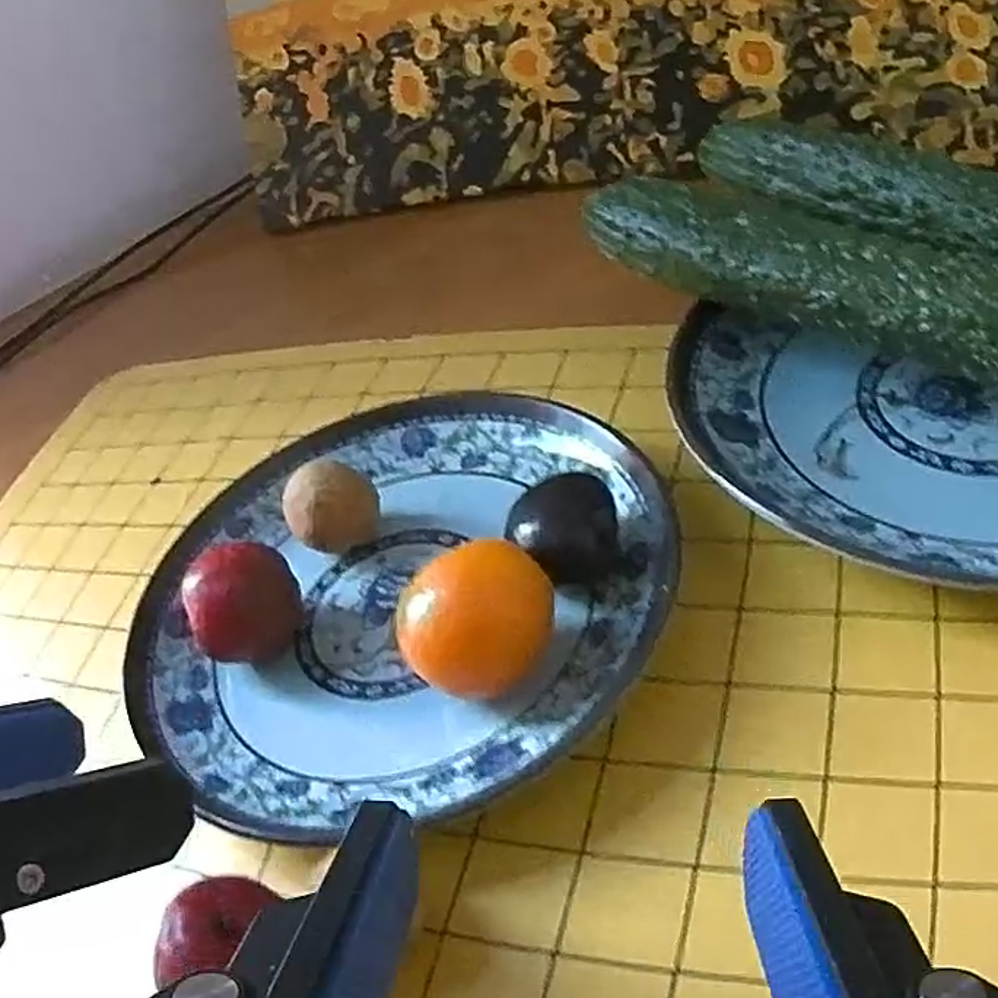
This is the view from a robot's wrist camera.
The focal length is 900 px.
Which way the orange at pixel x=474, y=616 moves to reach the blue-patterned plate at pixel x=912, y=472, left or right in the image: right.
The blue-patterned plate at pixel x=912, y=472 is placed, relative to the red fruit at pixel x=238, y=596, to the right in this shot.
